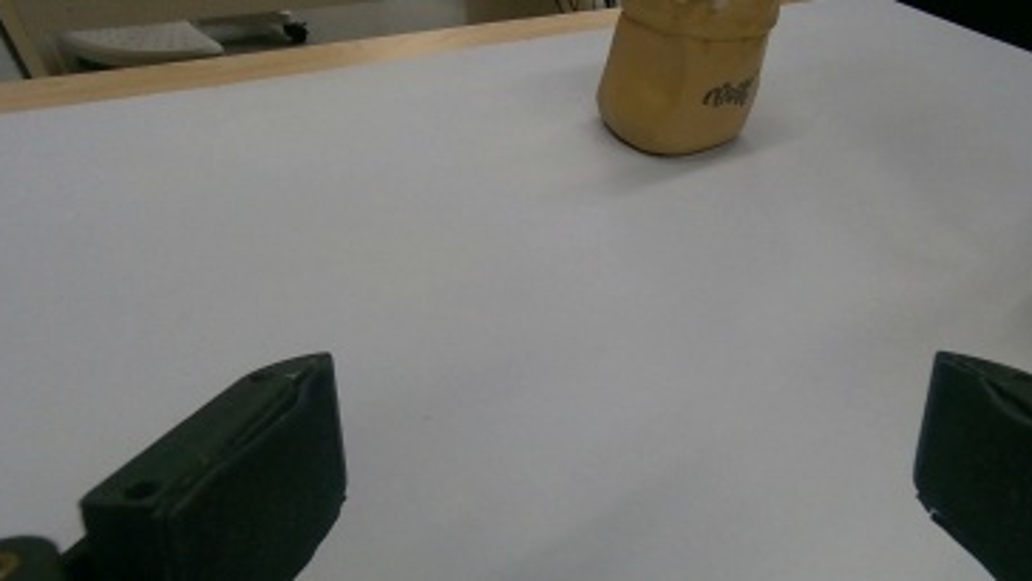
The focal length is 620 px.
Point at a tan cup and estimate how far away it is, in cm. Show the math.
Location: (684, 75)
Opposite edges: (611, 47), (759, 89)
Span in pixels = √((759 − 611)² + (89 − 47)²) = 154 px
True span ≈ 7.9 cm
Distance from the camera = focal length × true span ÷ span in pixels = 620 × 7.9 ÷ 154 = 31.8 cm
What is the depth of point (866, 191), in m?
0.32
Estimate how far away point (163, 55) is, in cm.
149.9
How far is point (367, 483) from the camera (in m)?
0.17
